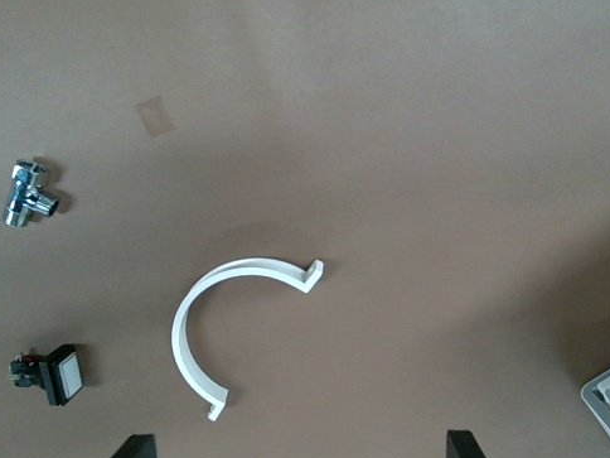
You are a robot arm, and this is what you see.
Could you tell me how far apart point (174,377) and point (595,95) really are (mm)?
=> About 477 millimetres
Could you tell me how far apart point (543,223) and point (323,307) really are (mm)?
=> About 224 millimetres
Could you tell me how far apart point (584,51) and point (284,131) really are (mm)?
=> About 262 millimetres
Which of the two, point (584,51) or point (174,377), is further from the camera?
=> Point (174,377)
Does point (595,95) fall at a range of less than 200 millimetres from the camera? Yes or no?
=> No
